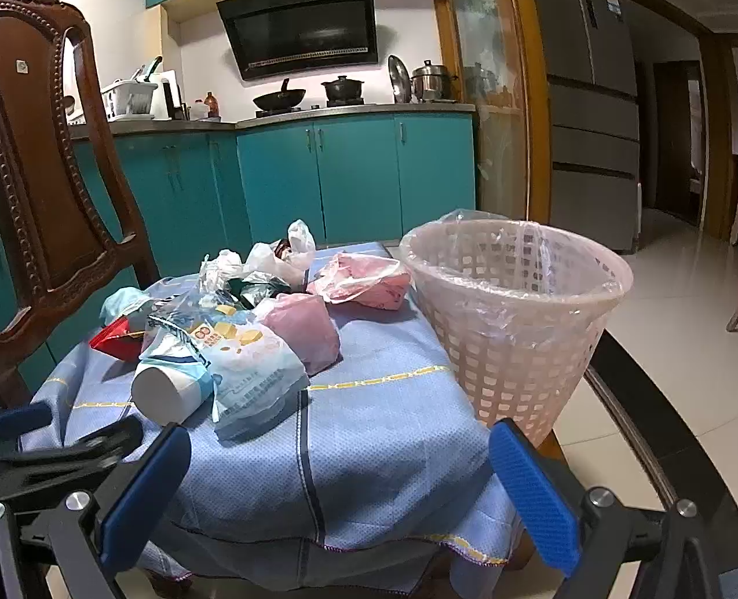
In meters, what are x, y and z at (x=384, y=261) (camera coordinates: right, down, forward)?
(0.016, -0.038, 0.350)

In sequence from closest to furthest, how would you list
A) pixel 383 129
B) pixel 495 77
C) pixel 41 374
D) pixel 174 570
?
pixel 174 570 < pixel 41 374 < pixel 495 77 < pixel 383 129

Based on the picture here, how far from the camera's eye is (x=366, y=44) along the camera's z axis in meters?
1.820

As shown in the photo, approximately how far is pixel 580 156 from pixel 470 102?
2.242ft

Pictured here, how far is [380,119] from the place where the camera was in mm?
1685

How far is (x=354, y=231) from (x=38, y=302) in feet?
5.745

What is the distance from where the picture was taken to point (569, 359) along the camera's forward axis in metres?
0.323

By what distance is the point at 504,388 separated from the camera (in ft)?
1.152

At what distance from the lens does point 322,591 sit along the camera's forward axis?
432mm

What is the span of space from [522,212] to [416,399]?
4.300 ft

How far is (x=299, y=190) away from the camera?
183.7 cm

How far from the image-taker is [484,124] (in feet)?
5.273

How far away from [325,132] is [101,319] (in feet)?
5.298

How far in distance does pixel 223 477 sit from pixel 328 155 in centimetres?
179.1

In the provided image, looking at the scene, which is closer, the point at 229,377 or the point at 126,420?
the point at 126,420

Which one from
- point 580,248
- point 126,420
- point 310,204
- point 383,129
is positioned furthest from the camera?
point 310,204

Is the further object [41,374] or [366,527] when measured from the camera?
[41,374]

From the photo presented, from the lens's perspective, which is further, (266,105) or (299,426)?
(266,105)

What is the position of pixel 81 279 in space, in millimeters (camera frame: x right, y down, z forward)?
(-358, -32, 340)

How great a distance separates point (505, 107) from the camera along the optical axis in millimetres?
1320

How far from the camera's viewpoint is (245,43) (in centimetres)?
171.6

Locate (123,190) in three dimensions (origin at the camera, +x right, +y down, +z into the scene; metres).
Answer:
(-0.400, -0.189, 0.468)

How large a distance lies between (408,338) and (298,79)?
2.221 metres
